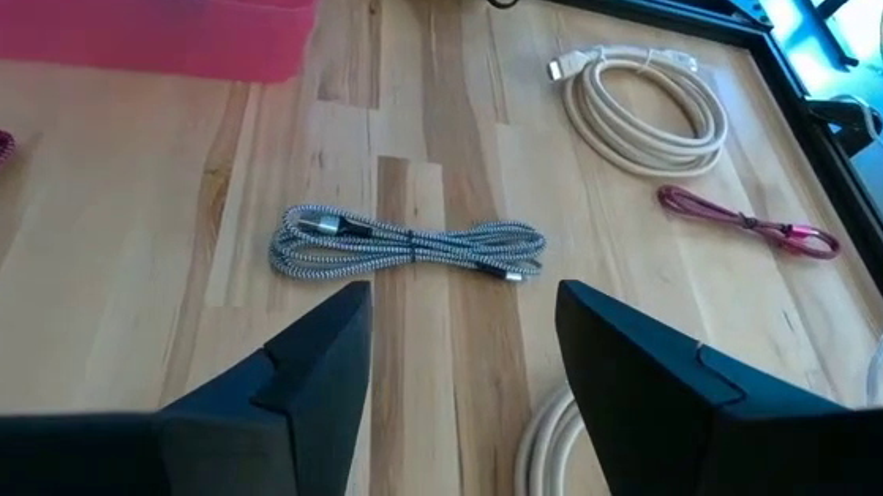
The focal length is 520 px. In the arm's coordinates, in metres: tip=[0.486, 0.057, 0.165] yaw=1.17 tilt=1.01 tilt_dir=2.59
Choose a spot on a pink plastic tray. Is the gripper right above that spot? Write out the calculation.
Pink plastic tray: pixel (8, 0)
Where the gripper would land: (364, 456)
Offset right in the image ≈ -0.216 m
Offset up in the image ≈ 0.202 m
Image right, in the arm's axes = (cos(yaw), sin(yaw)) = (cos(1.17), sin(1.17)) = (0.390, 0.921)
Image up, in the arm's axes = (-sin(yaw), cos(yaw)) = (-0.921, 0.390)
Move = offset right × image right + offset up × image up = -0.216 × (0.390, 0.921) + 0.202 × (-0.921, 0.390) = (-0.270, -0.120) m
Target = tip + move = (0.486, 0.057) + (-0.270, -0.120) = (0.216, -0.063) m
Length of the move = √((-0.270)² + (-0.120)²) = 0.295 m
Lined up (within 0.02 m)? 0.295 ≥ 0.02, so no
